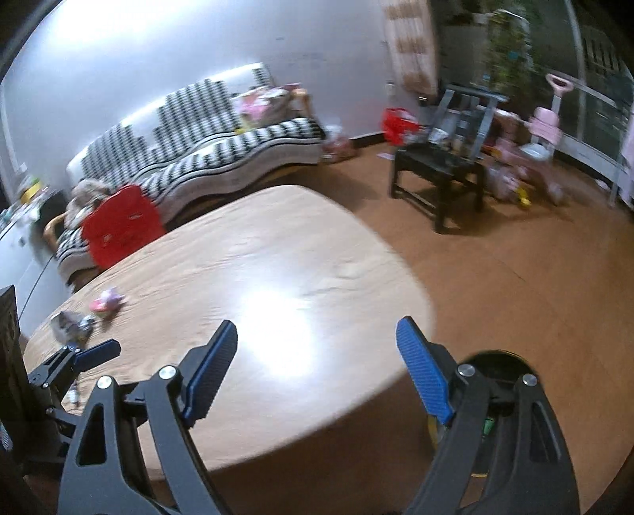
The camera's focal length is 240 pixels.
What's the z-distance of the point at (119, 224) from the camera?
0.707 meters
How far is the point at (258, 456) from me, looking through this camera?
0.167 meters
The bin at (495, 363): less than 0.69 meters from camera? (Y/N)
Y
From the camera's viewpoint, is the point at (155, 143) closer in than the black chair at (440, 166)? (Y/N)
N
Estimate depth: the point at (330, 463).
0.454 meters
